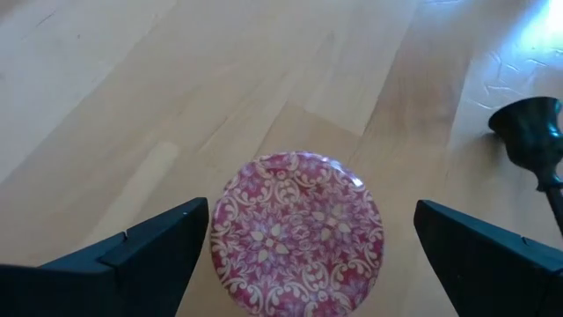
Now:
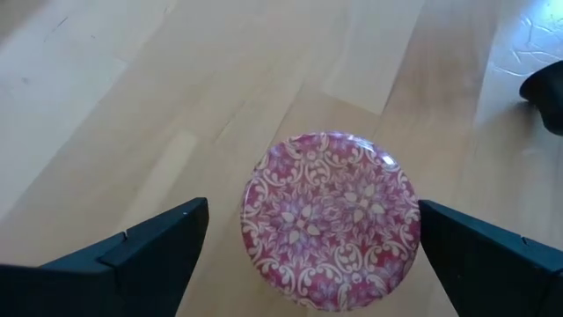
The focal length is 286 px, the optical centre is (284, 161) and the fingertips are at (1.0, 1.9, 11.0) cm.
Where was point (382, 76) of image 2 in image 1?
[364, 99]
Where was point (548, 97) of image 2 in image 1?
[514, 131]
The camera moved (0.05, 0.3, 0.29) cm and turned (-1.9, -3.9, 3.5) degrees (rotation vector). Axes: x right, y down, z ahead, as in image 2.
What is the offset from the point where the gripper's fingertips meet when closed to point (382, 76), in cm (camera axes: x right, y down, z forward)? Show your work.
Match in image 1: (364, 99)
Lens distortion: small
With the camera's turn undone = (364, 99) rotated by (1.9, 3.9, -3.5) degrees = (382, 82)
Parallax in y = 82 − 76 = 6 px, too small to triangulate
Depth ≈ 16.5 cm
Right of the camera = (x − centre x) × depth / focal length = (382 − 284) × 16.5 / 286 = 5.7 cm
Down from the camera = (y − centre y) × depth / focal length = (76 − 161) × 16.5 / 286 = -4.9 cm
Offset = (right, down, depth) − fingertips = (5.7, -4.9, 16.5) − (1.0, 1.9, 11.0) = (4.7, -6.8, 5.5) cm
If I closed now, would that point be between the fingertips? no
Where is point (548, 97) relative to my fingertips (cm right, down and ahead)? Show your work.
Match in image 1: (514, 131)
Lens distortion: small
With the camera's turn undone = (514, 131) rotated by (1.9, 3.9, -3.5) degrees = (546, 104)
Parallax in y = 104 − 97 = 7 px, too small to triangulate
Depth ≈ 14.2 cm
Right of the camera ≈ 13.3 cm
Down from the camera ≈ -3.2 cm
Offset = (right, down, depth) − fingertips = (13.3, -3.2, 14.2) − (1.0, 1.9, 11.0) = (12.3, -5.1, 3.2) cm
If I closed now, would that point be between the fingertips? no
